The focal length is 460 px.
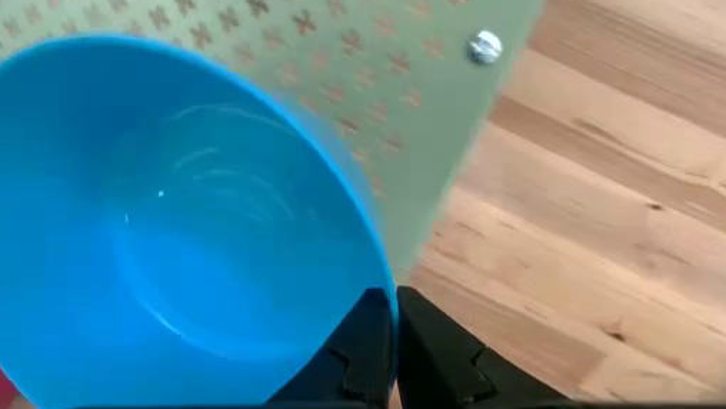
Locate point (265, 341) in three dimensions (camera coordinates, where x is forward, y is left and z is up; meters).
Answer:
(0.153, 0.033, -0.046)

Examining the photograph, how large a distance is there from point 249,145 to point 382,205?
5.0 cm

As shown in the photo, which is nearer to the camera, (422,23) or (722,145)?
(422,23)

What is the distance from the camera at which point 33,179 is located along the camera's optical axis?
12.5 cm

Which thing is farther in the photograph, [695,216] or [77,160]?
[695,216]

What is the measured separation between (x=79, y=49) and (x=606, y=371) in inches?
13.56

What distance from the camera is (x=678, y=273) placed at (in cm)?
28.4

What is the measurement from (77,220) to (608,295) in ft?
0.968

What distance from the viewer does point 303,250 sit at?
0.147 meters

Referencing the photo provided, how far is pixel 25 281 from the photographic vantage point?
12.9cm

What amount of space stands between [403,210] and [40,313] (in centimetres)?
11.7

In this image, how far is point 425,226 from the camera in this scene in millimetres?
161

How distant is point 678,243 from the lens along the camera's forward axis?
0.913ft

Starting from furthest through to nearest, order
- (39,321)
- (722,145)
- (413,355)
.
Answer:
(722,145), (39,321), (413,355)

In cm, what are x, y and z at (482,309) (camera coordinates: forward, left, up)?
(31.7, -8.2, -7.2)

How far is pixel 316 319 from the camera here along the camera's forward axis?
14.9 cm

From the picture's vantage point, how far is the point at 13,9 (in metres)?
0.167

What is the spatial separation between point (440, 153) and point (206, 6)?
3.54 inches

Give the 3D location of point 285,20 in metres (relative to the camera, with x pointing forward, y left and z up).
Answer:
(0.149, 0.025, 0.058)

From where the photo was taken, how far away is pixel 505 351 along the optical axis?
1.063ft

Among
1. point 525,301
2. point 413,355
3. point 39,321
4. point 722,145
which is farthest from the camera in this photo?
point 525,301

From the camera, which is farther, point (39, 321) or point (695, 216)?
point (695, 216)

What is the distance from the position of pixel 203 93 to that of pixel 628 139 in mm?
238
